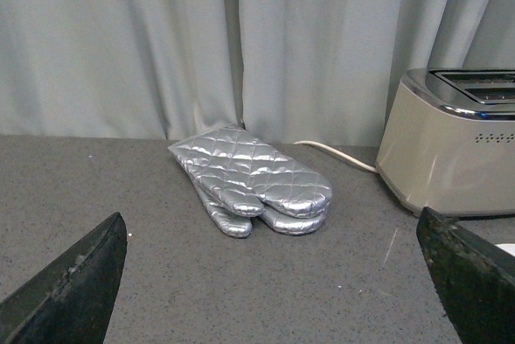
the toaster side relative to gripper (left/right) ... Right
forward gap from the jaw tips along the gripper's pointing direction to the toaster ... 31.2 cm
